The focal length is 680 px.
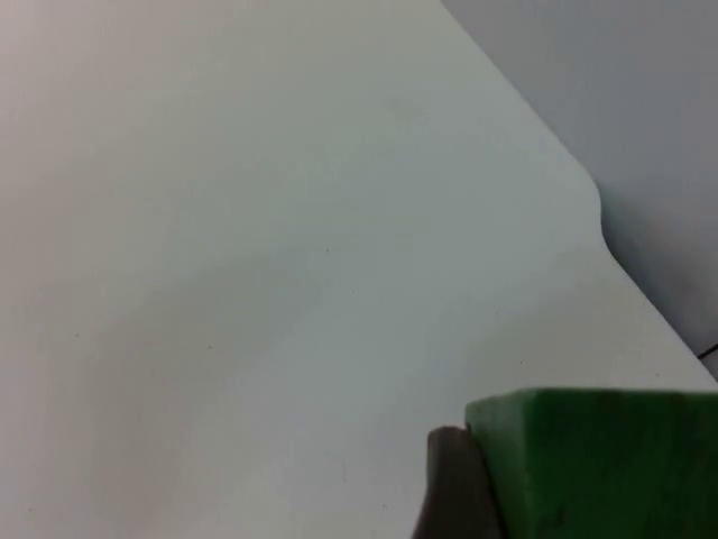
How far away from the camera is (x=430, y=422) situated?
1.290 feet

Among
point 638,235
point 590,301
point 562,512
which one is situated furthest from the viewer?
point 638,235

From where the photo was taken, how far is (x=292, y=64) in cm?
49.9

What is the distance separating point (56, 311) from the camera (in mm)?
401

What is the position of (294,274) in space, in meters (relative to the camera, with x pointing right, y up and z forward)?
(-0.040, 0.009, 0.426)

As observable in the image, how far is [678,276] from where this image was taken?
0.452 m

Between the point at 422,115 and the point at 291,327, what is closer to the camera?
the point at 291,327

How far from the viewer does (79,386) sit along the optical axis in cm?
38.4

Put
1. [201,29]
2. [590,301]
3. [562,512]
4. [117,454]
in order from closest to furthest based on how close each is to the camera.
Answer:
[562,512], [117,454], [590,301], [201,29]

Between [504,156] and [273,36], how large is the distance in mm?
192

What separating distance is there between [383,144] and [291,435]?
0.697 feet

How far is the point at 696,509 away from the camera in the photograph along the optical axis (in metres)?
0.081

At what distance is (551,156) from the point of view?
485mm

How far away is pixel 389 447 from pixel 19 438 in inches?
7.85

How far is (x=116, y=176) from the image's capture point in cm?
44.4

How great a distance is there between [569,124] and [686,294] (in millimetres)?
139

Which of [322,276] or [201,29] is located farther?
[201,29]

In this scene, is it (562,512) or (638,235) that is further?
(638,235)

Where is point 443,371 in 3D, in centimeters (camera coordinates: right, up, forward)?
(5.1, -4.9, 40.8)

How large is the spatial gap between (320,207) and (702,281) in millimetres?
248

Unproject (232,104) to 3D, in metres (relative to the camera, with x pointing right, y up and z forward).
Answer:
(-0.087, 0.128, 0.479)

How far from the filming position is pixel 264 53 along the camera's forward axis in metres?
0.502
